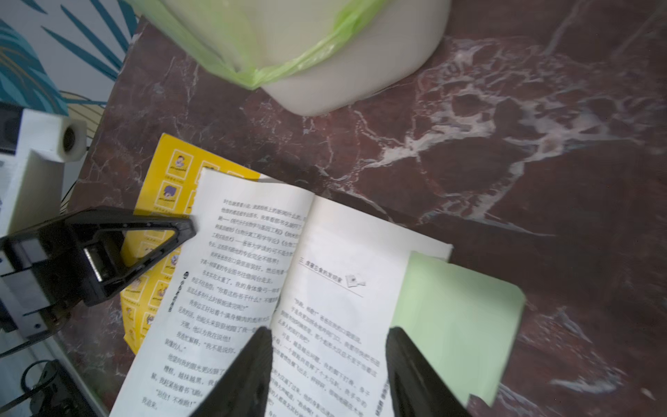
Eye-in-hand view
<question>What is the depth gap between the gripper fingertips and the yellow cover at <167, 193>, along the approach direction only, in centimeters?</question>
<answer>13.1 centimeters</answer>
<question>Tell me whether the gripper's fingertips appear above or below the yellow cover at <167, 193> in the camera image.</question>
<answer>below</answer>
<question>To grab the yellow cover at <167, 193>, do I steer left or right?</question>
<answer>left</answer>
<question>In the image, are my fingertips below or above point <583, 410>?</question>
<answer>above</answer>
